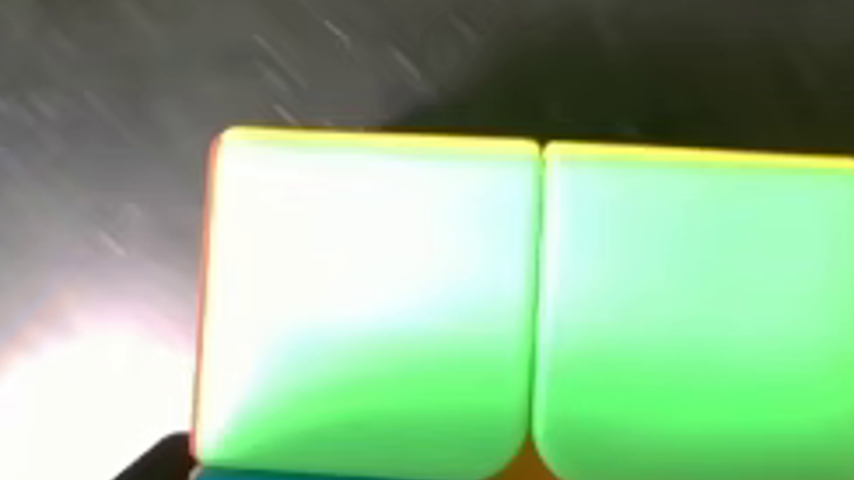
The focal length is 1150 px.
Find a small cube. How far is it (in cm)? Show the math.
Pixel: (372, 229)
Endpoints: (357, 473), (377, 134)
Size in pixels = √((377 - 357)² + (473 - 134)²) = 340 px
Actual size ≈ 2.5 cm
Depth = focal length × actual size / size in pixels = 1150 × 2.5 / 340 = 8.5 cm
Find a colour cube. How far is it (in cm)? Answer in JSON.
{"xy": [537, 422], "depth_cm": 8.5}
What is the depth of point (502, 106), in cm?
13.9
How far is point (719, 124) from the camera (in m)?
0.138
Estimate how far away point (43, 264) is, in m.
0.141
